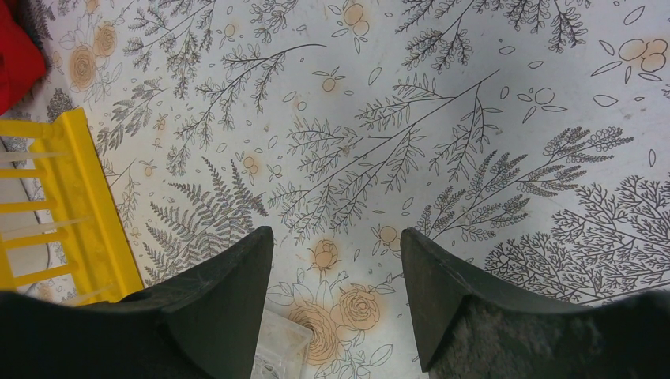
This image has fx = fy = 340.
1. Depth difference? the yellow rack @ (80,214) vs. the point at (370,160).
10 cm
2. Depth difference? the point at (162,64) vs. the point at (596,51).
12 cm
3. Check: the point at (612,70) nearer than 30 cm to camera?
yes
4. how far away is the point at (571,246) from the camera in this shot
16 cm
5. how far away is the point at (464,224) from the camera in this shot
18 cm
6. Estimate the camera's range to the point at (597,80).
15 cm
